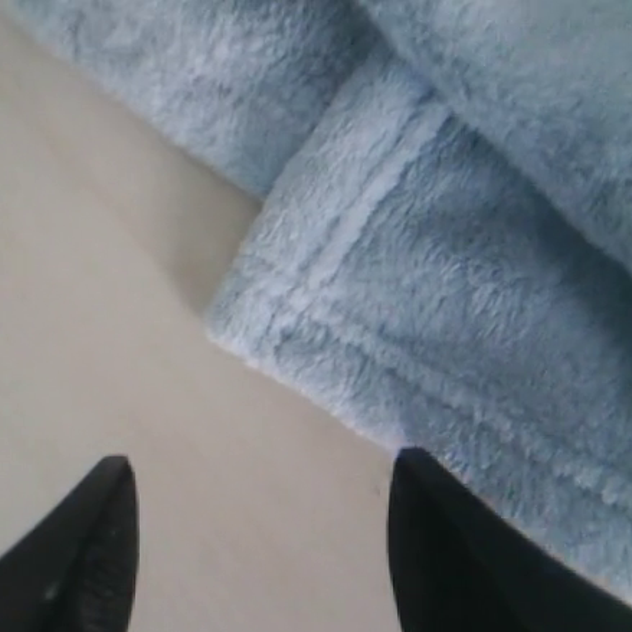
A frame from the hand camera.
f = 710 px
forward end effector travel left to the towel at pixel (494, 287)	4.0 cm
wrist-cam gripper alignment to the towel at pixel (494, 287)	5.0 cm to the right; 2.5 cm up
